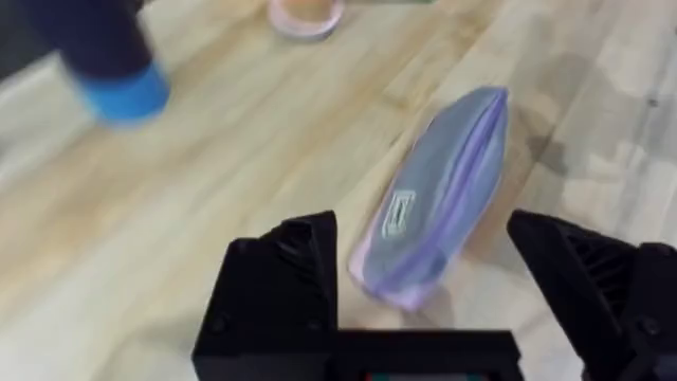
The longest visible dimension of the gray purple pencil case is twenty centimetres.
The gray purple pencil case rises ten centimetres from the table.
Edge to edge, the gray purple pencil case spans eight centimetres.
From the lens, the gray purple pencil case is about twenty-eight centimetres away.
